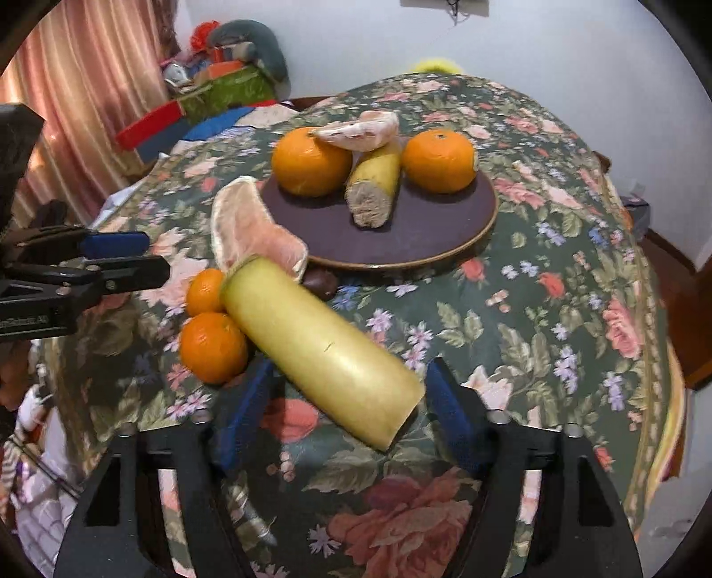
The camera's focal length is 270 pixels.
Operator: Tell me if the spot at pixel <201, 339> is beyond 5.7 cm from the camera. Answer yes or no.
Robot: yes
Operator: Tell me if the spot at pixel <542, 252> is beyond 10 cm from the camera. Answer yes or no.
Robot: yes
Operator: Tell me if the spot at pixel <162, 250> is beyond 8 cm from the camera. Answer yes or no.
Robot: yes
Operator: Tell me if the spot at pixel <301, 387> is beyond 9 cm from the camera. Answer yes or no.
Robot: yes
Operator: Tell me if the spot at pixel <173, 445> is beyond 3 cm from the camera. Answer yes or no.
Robot: yes
Operator: Tell me if the spot at pixel <351, 280> is beyond 34 cm from the camera. Answer yes or no.
Robot: no
Operator: How far into the scene is the spot at pixel <460, 438>, counting from the camera? Answer in centimetres. Number only.
Robot: 7.1
